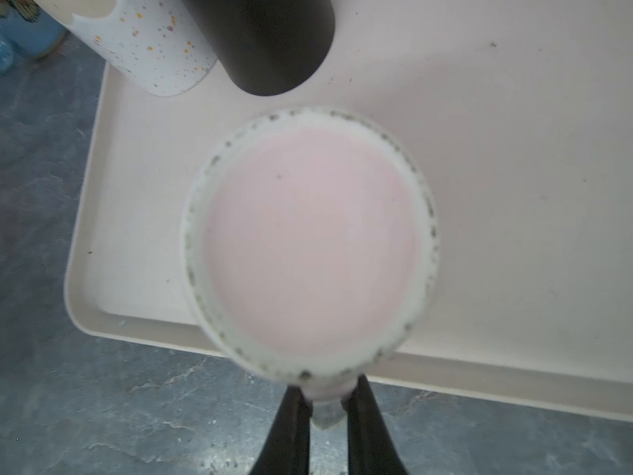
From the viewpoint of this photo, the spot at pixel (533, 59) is 14.6 cm away.
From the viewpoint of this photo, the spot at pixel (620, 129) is 13.0 cm away.
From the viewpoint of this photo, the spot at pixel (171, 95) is 21.2 cm away.
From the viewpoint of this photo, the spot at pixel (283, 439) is 6.3 cm away.
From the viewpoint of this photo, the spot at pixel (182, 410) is 17.9 cm away.
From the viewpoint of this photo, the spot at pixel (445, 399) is 14.0 cm away.
